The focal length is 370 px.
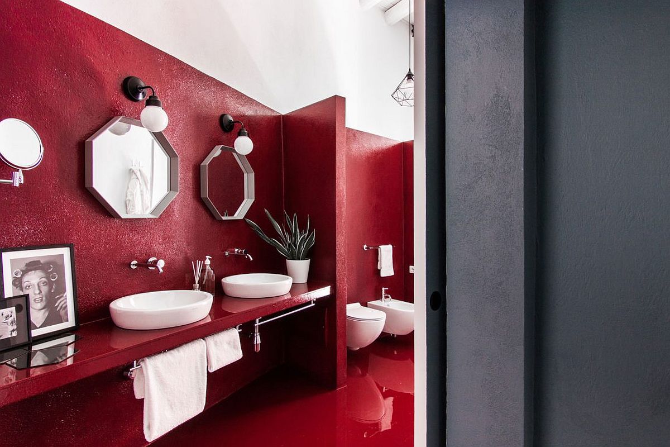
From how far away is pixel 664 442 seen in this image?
574 millimetres

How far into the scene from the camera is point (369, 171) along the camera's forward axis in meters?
3.96

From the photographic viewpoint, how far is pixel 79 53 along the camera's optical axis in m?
1.77

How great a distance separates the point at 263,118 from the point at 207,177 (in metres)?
0.82

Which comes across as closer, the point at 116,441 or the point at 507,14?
the point at 507,14

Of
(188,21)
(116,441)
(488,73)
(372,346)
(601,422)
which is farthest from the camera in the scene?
(372,346)

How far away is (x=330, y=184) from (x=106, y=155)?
1.47 m

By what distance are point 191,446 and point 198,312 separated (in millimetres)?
944

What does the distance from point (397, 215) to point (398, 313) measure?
128 cm

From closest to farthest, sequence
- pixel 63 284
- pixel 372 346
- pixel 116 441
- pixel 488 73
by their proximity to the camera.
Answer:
pixel 488 73, pixel 63 284, pixel 116 441, pixel 372 346

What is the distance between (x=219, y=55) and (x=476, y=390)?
8.74 ft

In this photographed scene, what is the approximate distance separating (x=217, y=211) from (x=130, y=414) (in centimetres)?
130

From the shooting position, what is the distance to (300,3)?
3.35 m

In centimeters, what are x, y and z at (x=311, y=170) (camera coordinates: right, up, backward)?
(-19, 43, -298)

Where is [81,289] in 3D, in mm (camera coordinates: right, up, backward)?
(-1233, -319, -1784)

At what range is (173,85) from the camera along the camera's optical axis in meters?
2.27

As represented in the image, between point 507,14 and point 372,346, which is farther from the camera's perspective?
point 372,346

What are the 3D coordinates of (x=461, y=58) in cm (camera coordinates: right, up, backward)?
(28, 37, -82)

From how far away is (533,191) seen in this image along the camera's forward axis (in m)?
0.72

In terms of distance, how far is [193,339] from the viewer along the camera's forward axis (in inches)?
69.4

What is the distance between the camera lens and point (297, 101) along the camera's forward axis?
11.1 feet

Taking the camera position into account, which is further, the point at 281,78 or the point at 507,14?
the point at 281,78

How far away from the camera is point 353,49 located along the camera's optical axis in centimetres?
407
